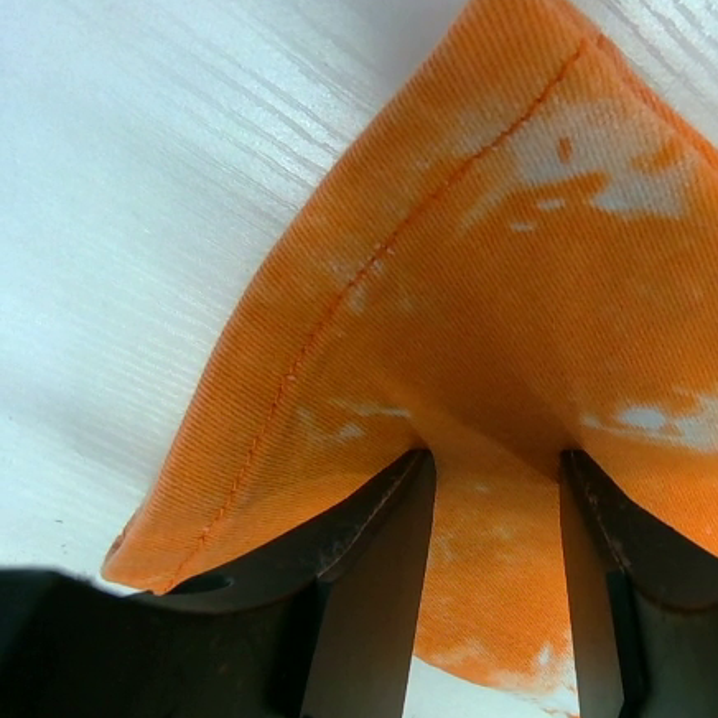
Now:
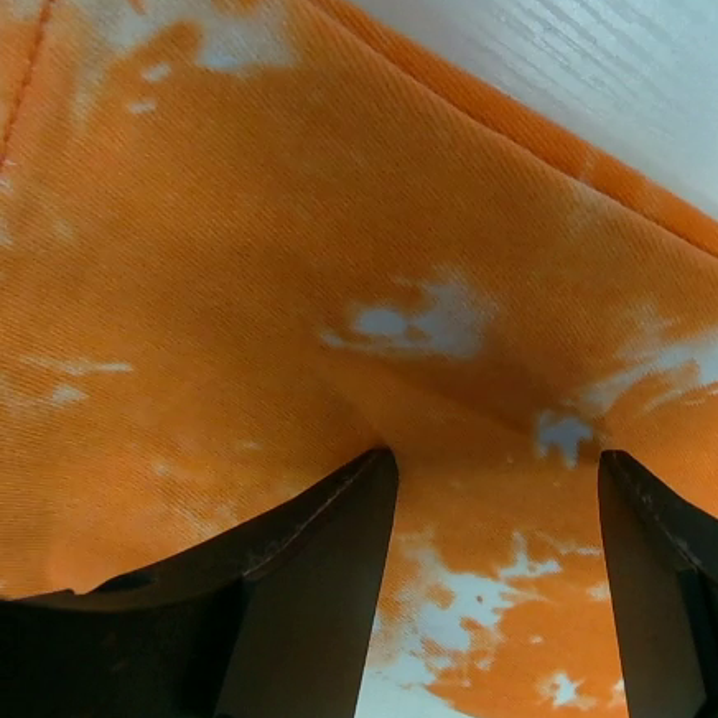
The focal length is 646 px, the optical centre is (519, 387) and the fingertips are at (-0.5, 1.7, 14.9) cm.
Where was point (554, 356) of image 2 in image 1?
out of view
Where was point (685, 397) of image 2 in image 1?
out of view
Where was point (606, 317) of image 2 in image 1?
out of view
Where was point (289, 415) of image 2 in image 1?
[525, 470]
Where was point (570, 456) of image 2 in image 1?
out of view
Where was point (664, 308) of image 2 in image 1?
out of view
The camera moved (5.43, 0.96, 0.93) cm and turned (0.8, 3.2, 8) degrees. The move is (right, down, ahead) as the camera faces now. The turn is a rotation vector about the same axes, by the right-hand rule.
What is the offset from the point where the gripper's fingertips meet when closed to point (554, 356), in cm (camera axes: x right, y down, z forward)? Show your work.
In image 1: out of view, so can't triangulate
Depth ≈ 13.7 cm
Right of the camera = (x - centre x) · depth / focal length = (554 - 519) · 13.7 / 646 = 0.7 cm
Down from the camera = (y - centre y) · depth / focal length = (356 - 387) · 13.7 / 646 = -0.7 cm
From the fingertips = (right, down, depth) - fingertips = (0.7, -0.7, 13.7) - (-0.5, 1.7, 14.9) = (1.2, -2.4, -1.2) cm
Is that point where the fingertips would close? no
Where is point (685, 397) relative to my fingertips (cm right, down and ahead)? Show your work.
In image 1: out of view, so can't triangulate
Depth ≈ 14.8 cm
Right of the camera = (x - centre x) · depth / focal length = (685 - 519) · 14.8 / 646 = 3.8 cm
Down from the camera = (y - centre y) · depth / focal length = (397 - 387) · 14.8 / 646 = 0.2 cm
From the fingertips = (right, down, depth) - fingertips = (3.8, 0.2, 14.8) - (-0.5, 1.7, 14.9) = (4.3, -1.5, -0.1) cm
Is that point where the fingertips would close? maybe
